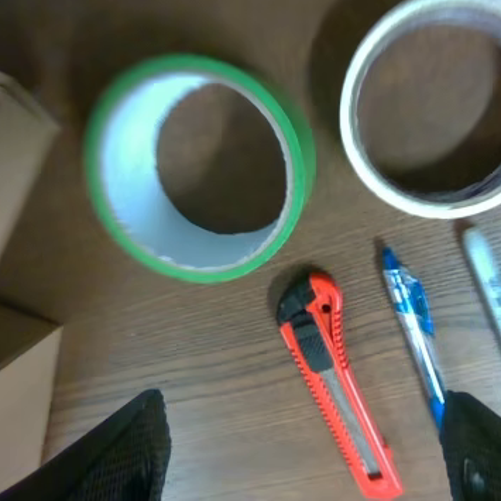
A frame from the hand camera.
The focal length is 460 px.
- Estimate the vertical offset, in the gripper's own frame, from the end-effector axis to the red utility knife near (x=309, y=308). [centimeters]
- Go 5.7 cm down.
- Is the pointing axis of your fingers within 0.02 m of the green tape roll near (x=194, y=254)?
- no
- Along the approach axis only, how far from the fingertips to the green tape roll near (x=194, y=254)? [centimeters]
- 11.3 cm in the pointing direction.
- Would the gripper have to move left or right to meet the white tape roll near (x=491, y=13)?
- Right, judging by the image.
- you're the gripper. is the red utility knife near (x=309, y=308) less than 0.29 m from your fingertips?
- yes
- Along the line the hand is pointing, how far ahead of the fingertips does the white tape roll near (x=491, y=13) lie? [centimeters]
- 13.2 cm in the pointing direction.
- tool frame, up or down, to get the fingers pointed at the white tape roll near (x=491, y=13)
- Move up.
